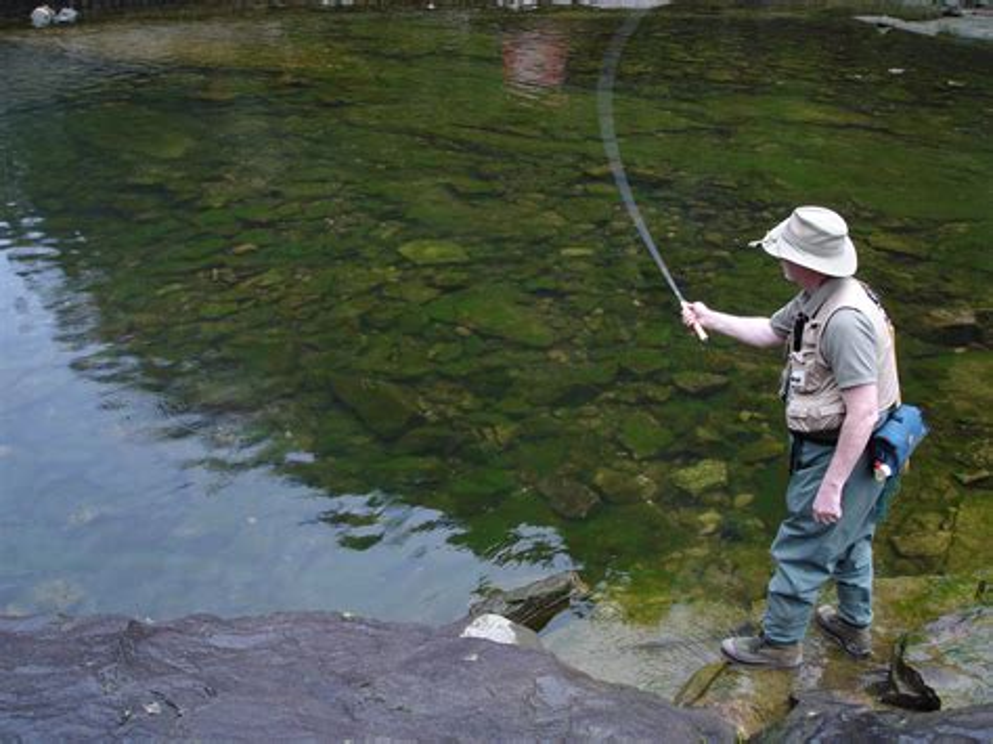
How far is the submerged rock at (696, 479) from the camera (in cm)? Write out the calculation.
Edge pixels: (675, 484), (727, 466)
Physical span: about 30.9 cm
Apparent span = sqrt((727 - 675)^2 + (484 - 466)^2) = 55 px
Focal length: about 1000 px
Distance from the camera = focal length * physical span / apparent span = 1000 * 30.9 / 55 = 561.8 cm
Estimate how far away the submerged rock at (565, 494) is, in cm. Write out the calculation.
Edge pixels: (544, 478), (589, 514)
Physical span: about 31.5 cm
Apparent span = sqrt((589 - 544)^2 + (514 - 478)^2) = 58 px
Distance from the camera = focal length * physical span / apparent span = 1000 * 31.5 / 58 = 543.1 cm
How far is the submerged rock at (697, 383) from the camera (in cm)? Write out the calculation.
Edge pixels: (672, 382), (729, 382)
Physical span: about 36.8 cm
Apparent span = 729 - 672 = 57 px
Distance from the camera = focal length * physical span / apparent span = 1000 * 36.8 / 57 = 645.6 cm
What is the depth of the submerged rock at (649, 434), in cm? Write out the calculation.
Edge pixels: (624, 417), (662, 453)
Physical span: about 31.1 cm
Apparent span = sqrt((662 - 624)^2 + (453 - 417)^2) = 52 px
Distance from the camera = focal length * physical span / apparent span = 1000 * 31.1 / 52 = 598.1 cm
